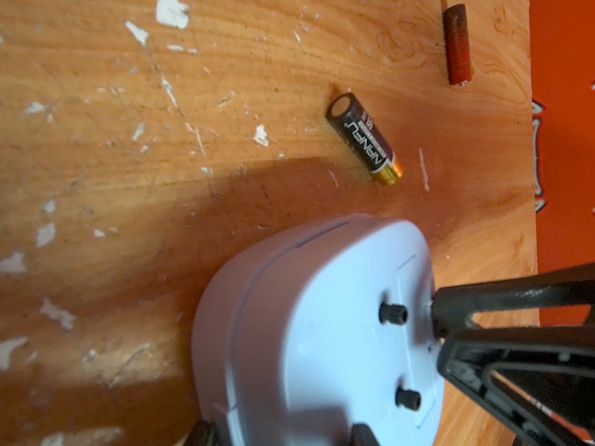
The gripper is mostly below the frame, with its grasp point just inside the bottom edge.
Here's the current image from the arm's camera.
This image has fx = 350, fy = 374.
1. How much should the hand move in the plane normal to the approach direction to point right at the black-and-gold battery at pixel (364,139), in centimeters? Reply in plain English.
The alignment correction needed for the black-and-gold battery at pixel (364,139) in the gripper frame is 3.2 cm to the right and 5.7 cm up.
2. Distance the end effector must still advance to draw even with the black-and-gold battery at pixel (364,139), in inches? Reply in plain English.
The forward distance from the fingertips along the tool axis to the black-and-gold battery at pixel (364,139) is 3.6 in.
